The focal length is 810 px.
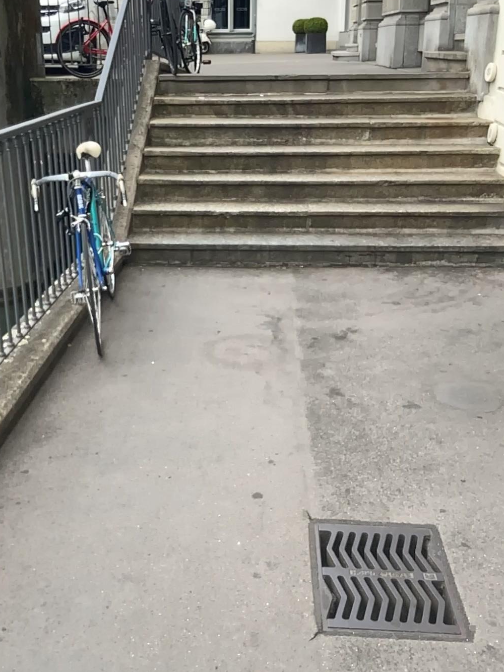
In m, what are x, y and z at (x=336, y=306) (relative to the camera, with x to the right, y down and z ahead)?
(0.51, -0.18, 4.88)

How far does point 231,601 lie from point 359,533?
1.87 feet

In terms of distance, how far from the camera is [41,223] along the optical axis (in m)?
4.19

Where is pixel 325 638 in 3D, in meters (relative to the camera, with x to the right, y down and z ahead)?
(0.20, 0.82, 2.18)

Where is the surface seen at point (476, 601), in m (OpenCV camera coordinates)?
(0.64, 0.76, 2.34)

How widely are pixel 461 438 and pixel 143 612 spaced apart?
1583mm

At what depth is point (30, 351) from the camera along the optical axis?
145 inches

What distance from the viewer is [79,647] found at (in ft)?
6.94

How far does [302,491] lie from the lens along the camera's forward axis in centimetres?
290

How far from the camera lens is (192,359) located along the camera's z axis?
406cm

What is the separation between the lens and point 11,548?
2.51 meters

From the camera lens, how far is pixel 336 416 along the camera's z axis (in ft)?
11.5

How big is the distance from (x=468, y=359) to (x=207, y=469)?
1.68 meters

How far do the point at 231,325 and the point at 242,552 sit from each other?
2149mm

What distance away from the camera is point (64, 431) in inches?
129

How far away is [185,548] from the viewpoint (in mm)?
2551
